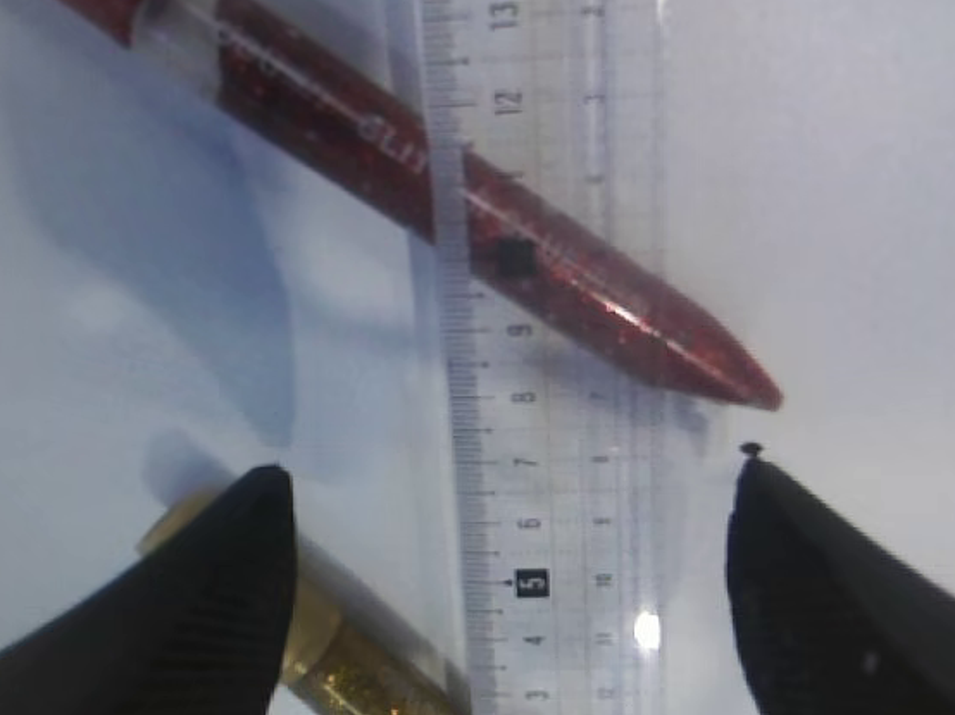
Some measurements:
Prompt: Given the wrist camera frame, should the end effector be moved up or down to point directly at the ruler located at (538, 6)?
Response: Needs to go up.

Prompt: How does the arm need to move the fingertips, in the gripper frame, to reach the red glitter glue pen located at (171, 11), in cm?
Response: To get to the red glitter glue pen located at (171, 11): 4cm to the left, 7cm up and 1cm forward.

Prompt: My fingers need to get to the gold glue pen located at (366, 691). Left or right, up or down, forward or back, by how much each, in cm?
Response: Estimate: 2cm to the left, 3cm down and 0cm forward.

Prompt: Along the approach vector, what's the offset from the TCP to the ruler located at (538, 6), in cm?
Response: 1cm or so.

